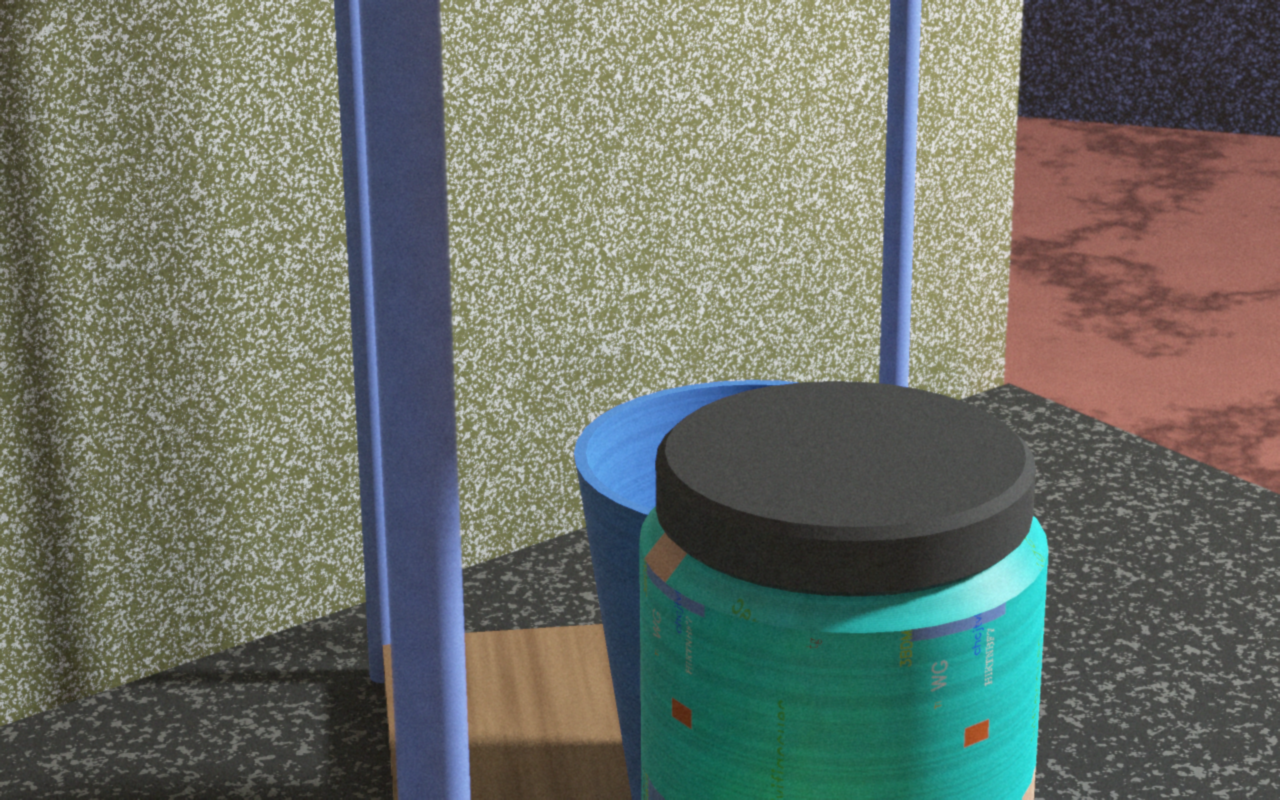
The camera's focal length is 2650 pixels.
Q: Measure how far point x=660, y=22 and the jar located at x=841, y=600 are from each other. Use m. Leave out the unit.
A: 0.377
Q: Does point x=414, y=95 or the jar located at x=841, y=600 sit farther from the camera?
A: jar located at x=841, y=600
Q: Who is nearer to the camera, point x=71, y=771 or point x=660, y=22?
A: point x=71, y=771
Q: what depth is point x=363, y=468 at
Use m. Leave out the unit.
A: 0.755
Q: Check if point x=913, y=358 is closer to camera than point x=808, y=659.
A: No.
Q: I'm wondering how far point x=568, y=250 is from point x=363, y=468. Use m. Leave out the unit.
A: 0.134
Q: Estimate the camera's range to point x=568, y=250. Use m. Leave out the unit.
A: 0.855
